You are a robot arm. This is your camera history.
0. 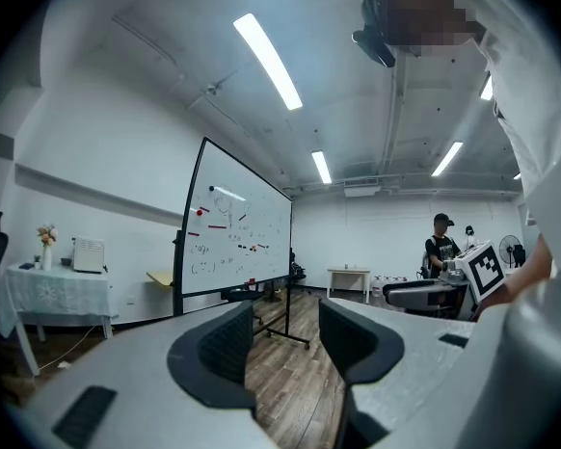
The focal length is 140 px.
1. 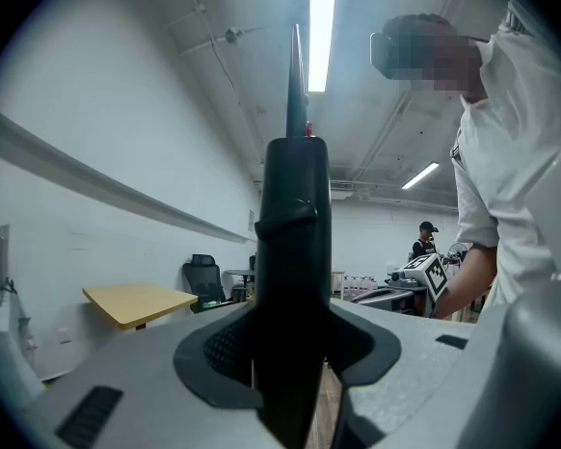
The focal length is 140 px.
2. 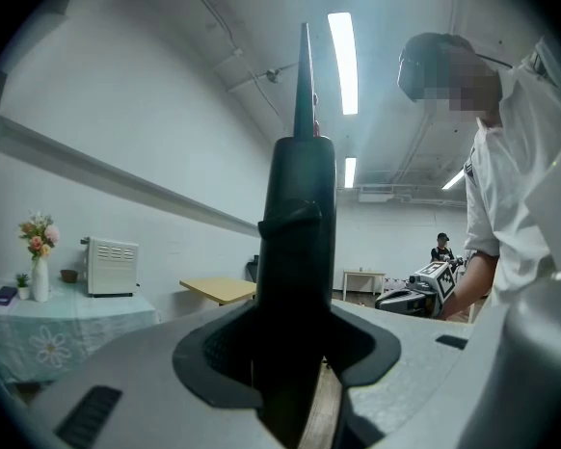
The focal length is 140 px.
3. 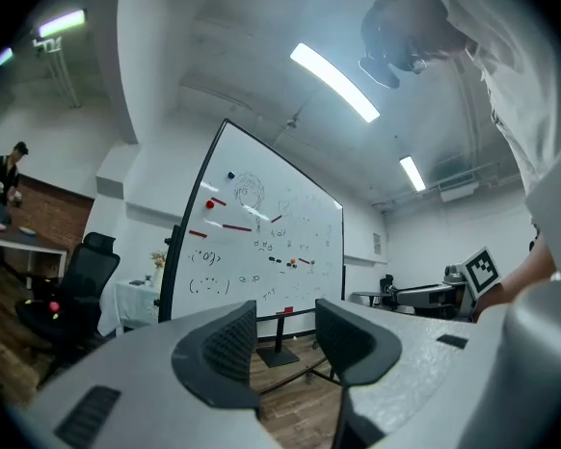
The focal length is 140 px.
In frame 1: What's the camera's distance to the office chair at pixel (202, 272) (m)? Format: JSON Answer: {"estimate_m": 1.74}
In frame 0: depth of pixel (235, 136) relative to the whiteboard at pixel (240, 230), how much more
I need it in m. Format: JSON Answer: {"estimate_m": 1.54}
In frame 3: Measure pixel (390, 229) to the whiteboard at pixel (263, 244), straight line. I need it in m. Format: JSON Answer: {"estimate_m": 4.82}
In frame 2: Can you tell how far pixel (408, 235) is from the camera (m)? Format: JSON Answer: {"estimate_m": 3.68}
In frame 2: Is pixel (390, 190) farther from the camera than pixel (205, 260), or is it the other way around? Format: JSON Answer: {"estimate": "pixel (390, 190)"}
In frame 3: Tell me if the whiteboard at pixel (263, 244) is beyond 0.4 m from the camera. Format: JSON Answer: {"estimate": true}
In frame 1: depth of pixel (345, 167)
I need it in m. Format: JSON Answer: {"estimate_m": 3.59}
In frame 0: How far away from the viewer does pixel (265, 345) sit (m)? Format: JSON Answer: {"estimate_m": 1.39}
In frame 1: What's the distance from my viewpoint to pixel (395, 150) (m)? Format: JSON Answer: {"estimate_m": 2.73}
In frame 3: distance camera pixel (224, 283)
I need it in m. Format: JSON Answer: {"estimate_m": 0.51}
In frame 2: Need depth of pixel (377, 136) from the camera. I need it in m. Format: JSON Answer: {"estimate_m": 2.36}
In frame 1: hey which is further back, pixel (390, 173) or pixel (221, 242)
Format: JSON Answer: {"estimate": "pixel (390, 173)"}
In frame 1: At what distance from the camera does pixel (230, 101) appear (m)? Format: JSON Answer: {"estimate_m": 1.79}
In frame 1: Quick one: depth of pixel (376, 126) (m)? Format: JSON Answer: {"estimate_m": 2.19}
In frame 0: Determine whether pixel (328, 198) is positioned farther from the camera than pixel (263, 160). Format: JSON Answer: {"estimate": true}
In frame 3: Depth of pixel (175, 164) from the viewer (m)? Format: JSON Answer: {"estimate_m": 1.62}
